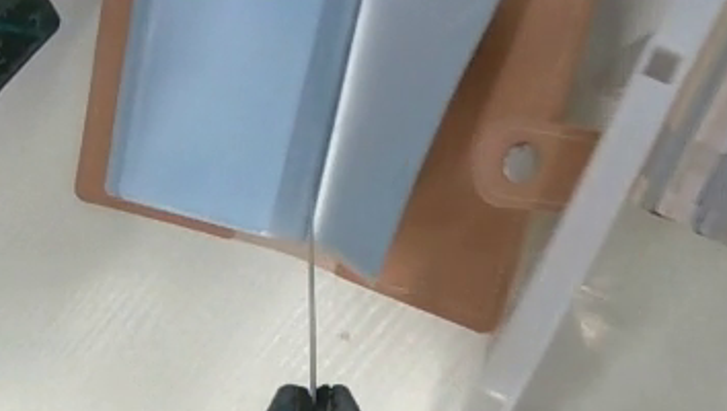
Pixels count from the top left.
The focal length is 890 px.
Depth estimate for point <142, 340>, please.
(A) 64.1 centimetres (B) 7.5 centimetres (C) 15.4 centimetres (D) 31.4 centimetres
(D) 31.4 centimetres
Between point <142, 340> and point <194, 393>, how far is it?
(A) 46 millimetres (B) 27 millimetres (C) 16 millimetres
(B) 27 millimetres
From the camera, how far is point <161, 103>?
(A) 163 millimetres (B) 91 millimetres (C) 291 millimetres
(C) 291 millimetres
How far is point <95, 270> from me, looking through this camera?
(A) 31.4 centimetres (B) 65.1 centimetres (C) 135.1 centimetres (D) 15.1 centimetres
(A) 31.4 centimetres
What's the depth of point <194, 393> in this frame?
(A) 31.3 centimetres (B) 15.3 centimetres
(A) 31.3 centimetres
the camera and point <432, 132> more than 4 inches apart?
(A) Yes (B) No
(A) Yes
